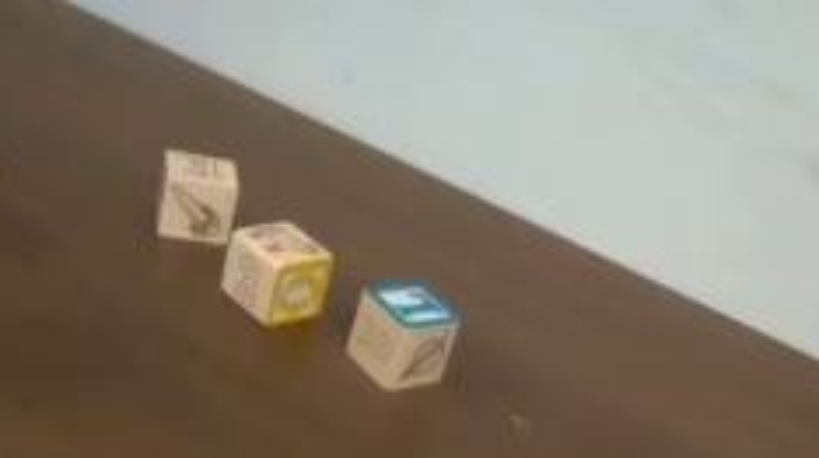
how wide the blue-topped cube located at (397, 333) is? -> I'd say 3.9 cm.
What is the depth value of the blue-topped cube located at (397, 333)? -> About 45.0 cm.
